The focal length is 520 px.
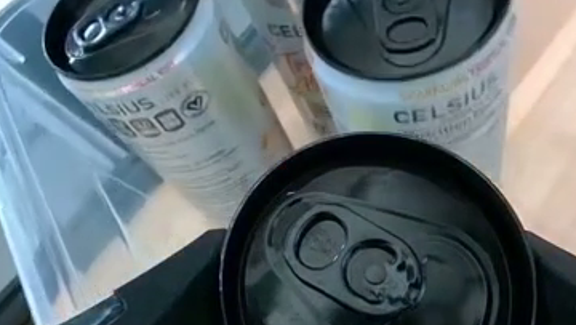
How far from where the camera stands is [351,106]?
140 mm

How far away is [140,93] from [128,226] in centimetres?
19.1

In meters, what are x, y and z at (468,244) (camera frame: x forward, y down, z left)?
(0.090, 0.014, -0.032)

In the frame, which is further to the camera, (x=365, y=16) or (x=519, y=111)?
(x=519, y=111)

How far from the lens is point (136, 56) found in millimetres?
147

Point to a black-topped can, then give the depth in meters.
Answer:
(378, 282), 0.087 meters

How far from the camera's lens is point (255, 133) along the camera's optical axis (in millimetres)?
193

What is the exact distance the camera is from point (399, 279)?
3.43 inches

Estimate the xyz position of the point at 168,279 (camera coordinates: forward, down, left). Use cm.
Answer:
(8.2, 1.8, 1.9)

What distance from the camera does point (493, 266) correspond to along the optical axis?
0.089 metres

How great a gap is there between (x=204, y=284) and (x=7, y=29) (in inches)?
6.47

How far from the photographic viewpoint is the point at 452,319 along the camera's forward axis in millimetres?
85

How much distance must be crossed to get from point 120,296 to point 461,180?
62 mm

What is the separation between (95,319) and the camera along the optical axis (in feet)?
0.225

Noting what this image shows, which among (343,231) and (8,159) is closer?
(343,231)

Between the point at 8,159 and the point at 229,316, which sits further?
the point at 8,159

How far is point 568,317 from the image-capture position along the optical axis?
7.7 cm
